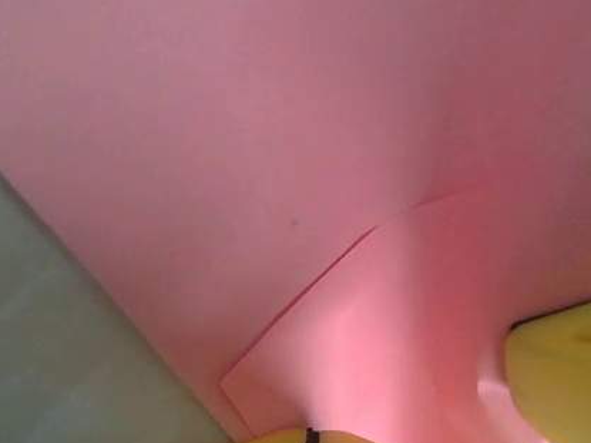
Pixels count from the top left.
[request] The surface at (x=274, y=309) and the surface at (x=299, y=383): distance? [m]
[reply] 0.014
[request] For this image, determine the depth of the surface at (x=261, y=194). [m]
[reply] 0.077
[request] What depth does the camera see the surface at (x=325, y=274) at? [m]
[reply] 0.085
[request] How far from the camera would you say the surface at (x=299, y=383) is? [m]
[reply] 0.087
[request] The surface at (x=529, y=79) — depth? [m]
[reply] 0.095
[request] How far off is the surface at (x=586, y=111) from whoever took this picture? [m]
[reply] 0.096
